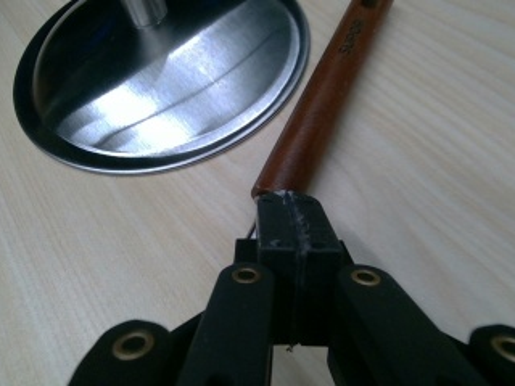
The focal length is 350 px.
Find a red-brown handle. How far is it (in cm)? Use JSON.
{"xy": [292, 163], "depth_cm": 10.6}
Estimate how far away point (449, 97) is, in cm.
14.3
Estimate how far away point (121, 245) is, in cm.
12.8
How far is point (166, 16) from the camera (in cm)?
16.5
